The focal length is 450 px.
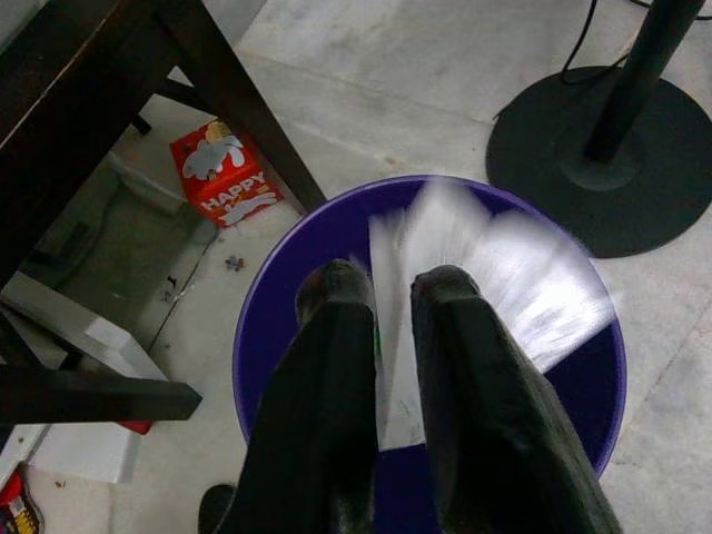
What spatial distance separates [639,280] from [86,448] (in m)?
0.81

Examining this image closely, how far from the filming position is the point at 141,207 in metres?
0.78

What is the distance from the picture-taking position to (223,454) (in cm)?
61.6

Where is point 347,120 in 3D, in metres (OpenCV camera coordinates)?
(-0.014, -0.232, 0.725)

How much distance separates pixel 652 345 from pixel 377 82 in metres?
0.55

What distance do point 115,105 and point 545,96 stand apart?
563mm

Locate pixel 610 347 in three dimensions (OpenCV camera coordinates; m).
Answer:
(0.164, 0.054, 0.287)

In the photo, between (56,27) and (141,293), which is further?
(141,293)

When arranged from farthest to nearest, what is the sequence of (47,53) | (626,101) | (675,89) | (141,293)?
1. (141,293)
2. (675,89)
3. (626,101)
4. (47,53)

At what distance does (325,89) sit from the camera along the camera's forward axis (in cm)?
75.3

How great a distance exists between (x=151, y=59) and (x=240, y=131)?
0.15 metres

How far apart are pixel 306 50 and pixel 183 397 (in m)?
0.60

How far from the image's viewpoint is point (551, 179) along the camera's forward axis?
61.4cm

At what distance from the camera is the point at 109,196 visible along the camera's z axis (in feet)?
2.61

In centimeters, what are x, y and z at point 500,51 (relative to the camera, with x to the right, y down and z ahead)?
(22.4, -33.1, 69.3)

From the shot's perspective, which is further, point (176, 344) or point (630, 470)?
point (176, 344)

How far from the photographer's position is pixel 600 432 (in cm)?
28.5

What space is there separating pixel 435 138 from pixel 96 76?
0.49 meters

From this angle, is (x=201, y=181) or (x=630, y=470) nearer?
(x=630, y=470)

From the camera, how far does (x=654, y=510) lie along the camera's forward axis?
51.1cm

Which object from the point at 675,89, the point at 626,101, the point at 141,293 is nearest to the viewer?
the point at 626,101

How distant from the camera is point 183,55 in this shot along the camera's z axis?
0.36 meters

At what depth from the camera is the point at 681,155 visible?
0.58 m
